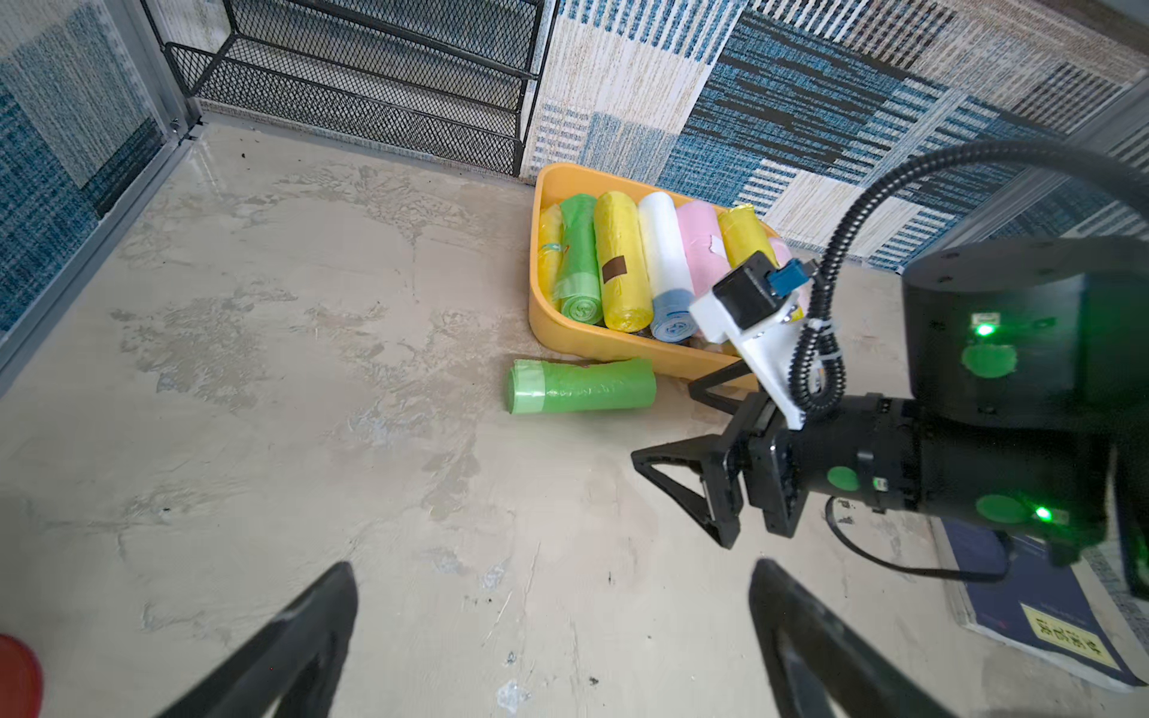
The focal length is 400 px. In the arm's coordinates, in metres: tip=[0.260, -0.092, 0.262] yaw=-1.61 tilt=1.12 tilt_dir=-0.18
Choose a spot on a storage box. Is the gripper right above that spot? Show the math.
Storage box: at (597, 349)
Going straight down, the gripper lands at: (456, 632)
Gap right in the image ≈ 0.103 m
Gap up in the image ≈ 0.224 m
Image right, in the arm's axes = (cos(yaw), sin(yaw)) = (cos(-1.61), sin(-1.61)) = (-0.039, -0.999)
Image up, in the arm's axes = (-sin(yaw), cos(yaw)) = (0.999, -0.039)
Move = gap right × image right + gap up × image up = 0.103 × (-0.039, -0.999) + 0.224 × (0.999, -0.039) = (0.220, -0.112) m
New position = tip + move = (0.260, -0.092) + (0.220, -0.112) = (0.480, -0.204) m
Distance to move = √(0.220² + (-0.112)²) = 0.247 m
Lined up (within 0.02 m)? 0.247 ≥ 0.02, so no
